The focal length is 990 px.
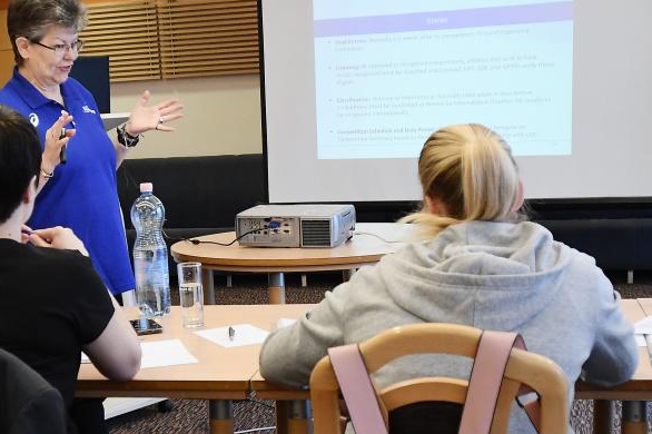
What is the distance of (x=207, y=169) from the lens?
7.14 m

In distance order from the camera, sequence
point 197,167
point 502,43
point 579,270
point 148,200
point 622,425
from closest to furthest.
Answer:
point 579,270 < point 622,425 < point 148,200 < point 502,43 < point 197,167

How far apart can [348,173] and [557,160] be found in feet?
3.16

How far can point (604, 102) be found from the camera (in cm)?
448

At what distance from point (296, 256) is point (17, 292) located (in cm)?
178

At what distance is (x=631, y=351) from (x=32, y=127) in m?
1.09

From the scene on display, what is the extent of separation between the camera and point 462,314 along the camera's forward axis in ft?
4.69

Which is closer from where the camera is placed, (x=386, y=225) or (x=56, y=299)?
(x=56, y=299)

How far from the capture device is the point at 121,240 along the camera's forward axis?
3.02 metres

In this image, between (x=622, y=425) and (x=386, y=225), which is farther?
(x=386, y=225)

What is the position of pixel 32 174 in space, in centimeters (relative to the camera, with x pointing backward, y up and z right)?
(-169, 7, -51)

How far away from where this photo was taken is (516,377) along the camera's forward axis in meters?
1.23

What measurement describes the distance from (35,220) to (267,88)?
80.4 inches

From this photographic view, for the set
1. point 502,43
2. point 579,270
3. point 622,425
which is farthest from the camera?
point 502,43

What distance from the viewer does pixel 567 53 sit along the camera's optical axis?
14.7ft

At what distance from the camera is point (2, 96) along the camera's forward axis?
2757mm

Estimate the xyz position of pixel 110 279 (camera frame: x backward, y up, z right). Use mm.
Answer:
(-2995, -193, -661)

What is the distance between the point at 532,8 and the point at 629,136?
2.35 ft

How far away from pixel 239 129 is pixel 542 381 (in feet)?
21.5

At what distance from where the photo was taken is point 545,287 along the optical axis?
148cm

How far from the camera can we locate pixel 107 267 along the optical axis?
116 inches

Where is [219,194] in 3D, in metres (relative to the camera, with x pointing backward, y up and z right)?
(-7.11, 0.16, -0.77)

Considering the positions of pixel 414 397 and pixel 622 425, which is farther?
pixel 622 425
